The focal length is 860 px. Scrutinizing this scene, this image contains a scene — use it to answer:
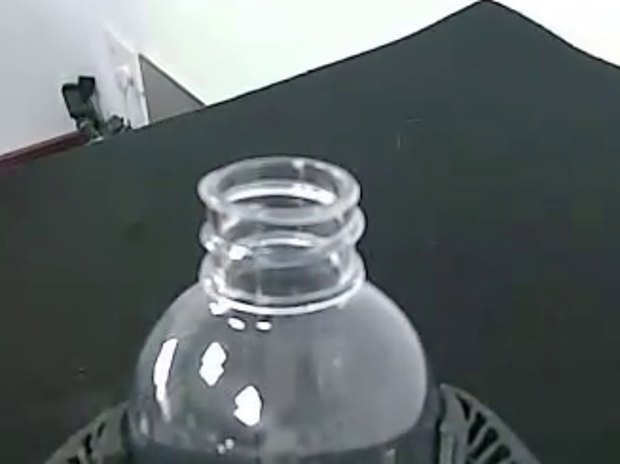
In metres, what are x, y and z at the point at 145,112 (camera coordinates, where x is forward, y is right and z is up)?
(1.185, -0.225, 0.162)

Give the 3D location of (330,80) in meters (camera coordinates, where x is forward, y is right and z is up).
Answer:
(0.486, 0.012, 0.085)

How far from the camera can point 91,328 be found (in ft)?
1.163

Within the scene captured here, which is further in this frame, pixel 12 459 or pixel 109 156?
pixel 109 156

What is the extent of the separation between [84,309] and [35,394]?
46 mm

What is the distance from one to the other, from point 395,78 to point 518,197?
0.128m

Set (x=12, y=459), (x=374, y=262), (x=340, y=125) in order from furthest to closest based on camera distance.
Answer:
(x=340, y=125)
(x=374, y=262)
(x=12, y=459)

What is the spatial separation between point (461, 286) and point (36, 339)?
175 mm

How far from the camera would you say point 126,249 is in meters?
0.392

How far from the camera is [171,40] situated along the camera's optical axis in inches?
40.95

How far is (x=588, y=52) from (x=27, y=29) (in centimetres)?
104.7

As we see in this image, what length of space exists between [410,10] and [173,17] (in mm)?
464

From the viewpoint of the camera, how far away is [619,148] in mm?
401

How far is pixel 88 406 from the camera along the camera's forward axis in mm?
321

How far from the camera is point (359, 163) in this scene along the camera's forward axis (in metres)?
0.419

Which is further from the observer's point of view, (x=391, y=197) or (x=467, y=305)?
(x=391, y=197)

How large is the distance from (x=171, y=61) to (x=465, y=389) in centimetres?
84.7

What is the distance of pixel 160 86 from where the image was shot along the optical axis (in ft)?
3.626

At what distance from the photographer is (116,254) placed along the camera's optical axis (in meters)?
0.390

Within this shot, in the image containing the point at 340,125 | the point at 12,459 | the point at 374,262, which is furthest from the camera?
the point at 340,125

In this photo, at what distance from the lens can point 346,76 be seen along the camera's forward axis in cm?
48.6

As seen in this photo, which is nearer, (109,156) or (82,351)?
(82,351)

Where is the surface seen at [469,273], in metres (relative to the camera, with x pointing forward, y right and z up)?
(0.349, 0.065, -0.017)
